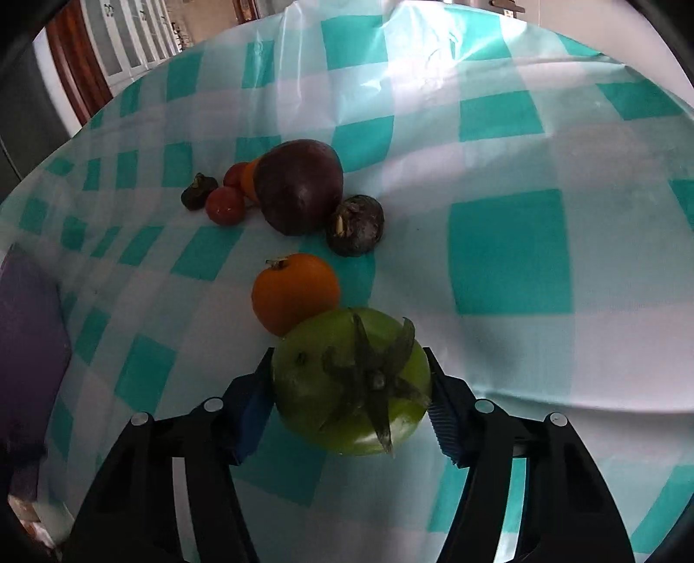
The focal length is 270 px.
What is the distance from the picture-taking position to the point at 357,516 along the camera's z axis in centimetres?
9.2

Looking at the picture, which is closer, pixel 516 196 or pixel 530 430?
pixel 530 430

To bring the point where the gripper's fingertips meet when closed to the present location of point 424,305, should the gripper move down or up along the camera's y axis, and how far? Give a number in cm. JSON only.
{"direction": "up", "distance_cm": 2.7}

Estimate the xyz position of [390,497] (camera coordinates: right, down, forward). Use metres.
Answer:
(0.019, 0.099, 0.095)

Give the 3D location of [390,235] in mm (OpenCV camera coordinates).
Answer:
(24, -30, 152)

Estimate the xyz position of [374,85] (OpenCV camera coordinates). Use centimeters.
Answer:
(2.1, -16.8, 17.4)

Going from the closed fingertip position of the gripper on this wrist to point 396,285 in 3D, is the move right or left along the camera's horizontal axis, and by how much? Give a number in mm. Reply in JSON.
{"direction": "right", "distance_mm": 25}

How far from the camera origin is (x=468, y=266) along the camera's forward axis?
10.6 centimetres

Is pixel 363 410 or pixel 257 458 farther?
pixel 257 458

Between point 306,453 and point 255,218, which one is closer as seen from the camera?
point 306,453

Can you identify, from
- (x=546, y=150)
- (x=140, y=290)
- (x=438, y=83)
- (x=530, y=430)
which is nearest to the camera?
(x=530, y=430)

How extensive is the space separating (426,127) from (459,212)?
89mm

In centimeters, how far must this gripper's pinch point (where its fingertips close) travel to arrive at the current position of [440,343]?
4.5

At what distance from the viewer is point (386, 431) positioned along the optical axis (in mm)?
73

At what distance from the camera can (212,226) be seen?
20.8cm

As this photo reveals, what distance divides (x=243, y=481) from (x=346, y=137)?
254mm

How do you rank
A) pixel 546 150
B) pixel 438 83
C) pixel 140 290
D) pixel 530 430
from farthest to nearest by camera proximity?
pixel 140 290, pixel 438 83, pixel 546 150, pixel 530 430

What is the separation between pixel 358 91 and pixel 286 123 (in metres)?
0.074

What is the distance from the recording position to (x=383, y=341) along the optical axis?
0.275ft

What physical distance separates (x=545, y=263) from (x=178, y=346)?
20.8cm

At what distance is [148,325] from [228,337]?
8.3 cm

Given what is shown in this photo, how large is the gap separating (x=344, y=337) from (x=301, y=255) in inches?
2.32

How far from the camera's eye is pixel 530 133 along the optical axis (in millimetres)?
107

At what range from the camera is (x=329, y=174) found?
0.154 meters

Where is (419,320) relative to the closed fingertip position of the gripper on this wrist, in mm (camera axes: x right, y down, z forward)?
(35, -20, 2)

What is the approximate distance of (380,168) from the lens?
0.569 feet

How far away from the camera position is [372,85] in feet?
0.572
